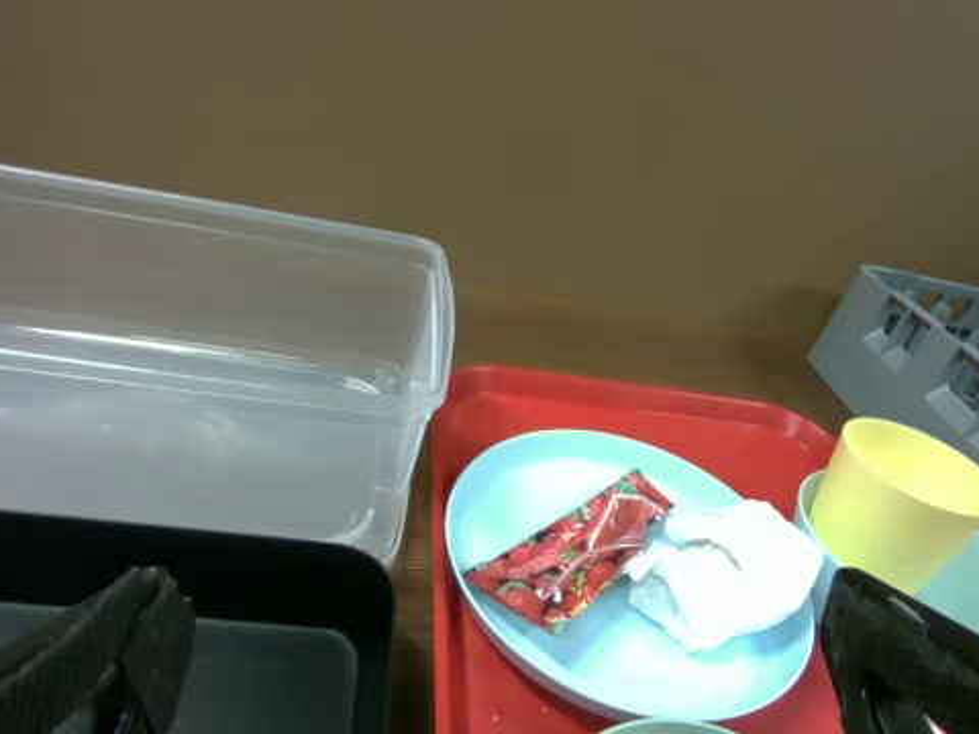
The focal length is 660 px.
**Question:** Is the straight-line separation between the plate at [612, 663] and the gripper's fingertips more than 49 centimetres?
**Answer:** Nope

**Question:** Which lateral side of the fingertips, as seen in the photo, is the white tissue at [720, 580] on?
**Answer:** right

